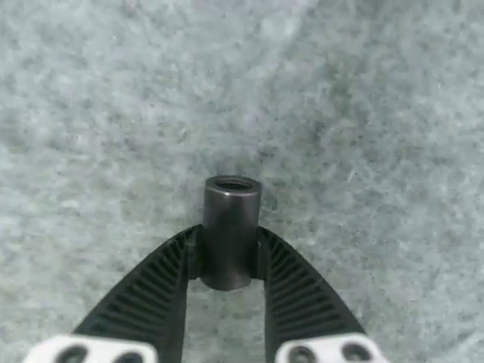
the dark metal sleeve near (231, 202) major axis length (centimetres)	4.0
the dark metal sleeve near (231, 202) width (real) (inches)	0.7
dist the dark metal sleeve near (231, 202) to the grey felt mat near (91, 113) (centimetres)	5.7
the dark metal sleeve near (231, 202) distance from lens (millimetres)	109
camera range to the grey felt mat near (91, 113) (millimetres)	117
